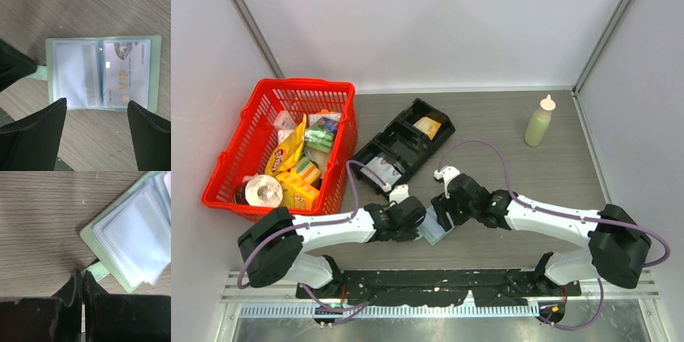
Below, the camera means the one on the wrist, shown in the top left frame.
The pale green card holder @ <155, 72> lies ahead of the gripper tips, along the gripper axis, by 5.3 centimeters.
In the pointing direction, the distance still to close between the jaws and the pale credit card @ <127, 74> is 5.3 centimeters.
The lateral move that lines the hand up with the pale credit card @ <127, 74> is 4.1 centimeters to the right.
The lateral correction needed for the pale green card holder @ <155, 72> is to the right.
